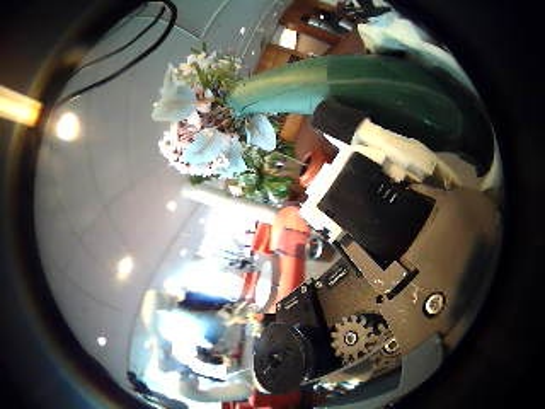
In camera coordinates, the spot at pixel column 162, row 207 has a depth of 6.3 feet.
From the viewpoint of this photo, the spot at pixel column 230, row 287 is 13.7 feet away.
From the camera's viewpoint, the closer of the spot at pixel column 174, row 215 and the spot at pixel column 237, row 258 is the spot at pixel column 174, row 215.
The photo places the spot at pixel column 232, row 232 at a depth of 17.3 feet.
